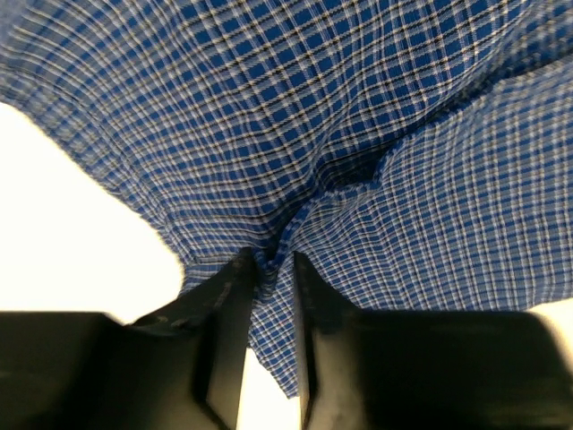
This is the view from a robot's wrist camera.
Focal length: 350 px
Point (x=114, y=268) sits 8.2 inches from the camera.
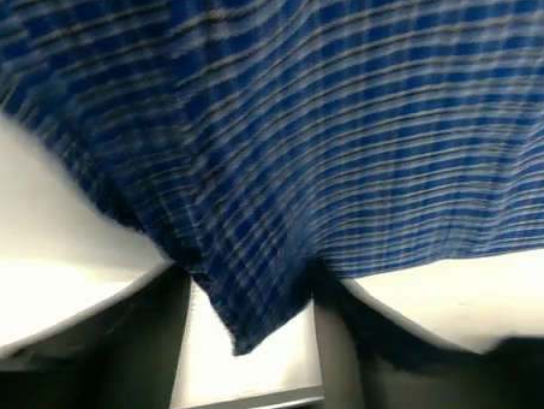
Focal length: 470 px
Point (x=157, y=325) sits 4.4 inches from the camera.
